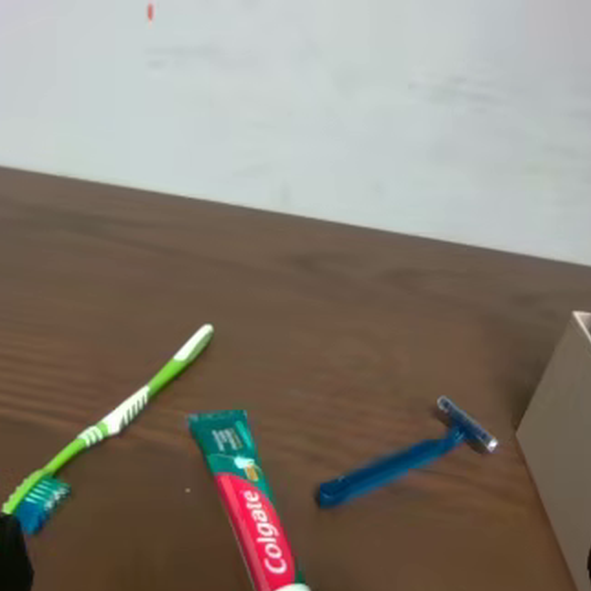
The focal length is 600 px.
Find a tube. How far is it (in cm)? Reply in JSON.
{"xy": [220, 429], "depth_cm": 32.4}
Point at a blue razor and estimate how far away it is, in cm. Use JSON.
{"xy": [386, 469], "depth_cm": 32.4}
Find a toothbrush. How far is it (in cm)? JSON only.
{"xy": [32, 504], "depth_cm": 27.1}
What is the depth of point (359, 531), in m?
0.29
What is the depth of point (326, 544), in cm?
28.6
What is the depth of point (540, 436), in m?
0.34
